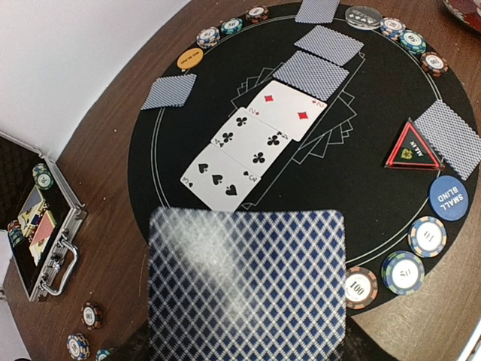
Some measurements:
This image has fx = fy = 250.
[request] how much sideways and how much vertical for the gripper to target the triangle at column 411, row 153
Use metres.
[reply] Right: 0.173 metres; up: 0.025 metres.
[request] Tool tip moves 0.3 metres along its heading. Still short of the blue button afterwards?
[reply] No.
[request] For the blue button, what's the left/right correction for the gripper, in metres?
[reply] Right: 0.204 metres.
